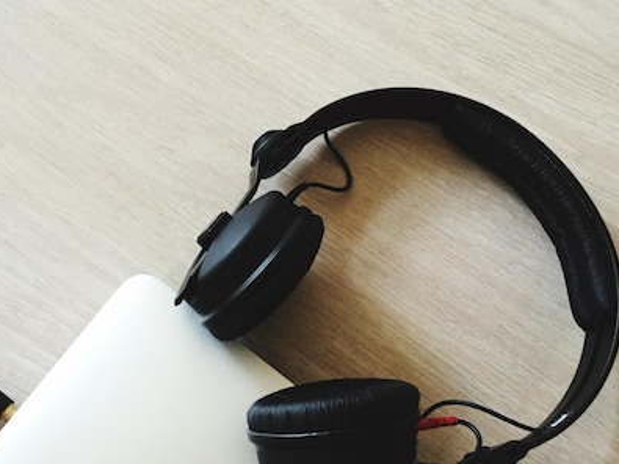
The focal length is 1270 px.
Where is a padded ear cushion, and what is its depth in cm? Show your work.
Position in the image: (336, 431)
Edges: (249, 439), (416, 422)
Size in the image = √((416 - 249)² + (439 - 422)²) = 168 px
True size ≈ 6.4 cm
Distance = focal length × true size / size in the image = 1270 × 6.4 / 168 = 48.4 cm
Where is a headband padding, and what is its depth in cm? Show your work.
Position in the image: (546, 204)
Edges: (474, 104), (615, 304)
Size in the image = √((615 - 474)² + (304 - 104)²) = 245 px
True size ≈ 10.6 cm
Distance = focal length × true size / size in the image = 1270 × 10.6 / 245 = 54.9 cm
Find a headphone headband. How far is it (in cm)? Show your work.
Position in the image: (525, 182)
Edges: (300, 123), (616, 342)
Size in the image = √((616 - 300)² + (342 - 123)²) = 384 px
True size ≈ 16.6 cm
Distance = focal length × true size / size in the image = 1270 × 16.6 / 384 = 54.9 cm
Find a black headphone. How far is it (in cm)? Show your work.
Position in the image: (389, 408)
Edges: (248, 414), (583, 192)
Size in the image = √((583 - 248)² + (414 - 192)²) = 402 px
True size ≈ 16.5 cm
Distance = focal length × true size / size in the image = 1270 × 16.5 / 402 = 52.1 cm
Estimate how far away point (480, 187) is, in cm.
57.9
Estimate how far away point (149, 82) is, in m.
0.588
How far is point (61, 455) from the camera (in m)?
0.517
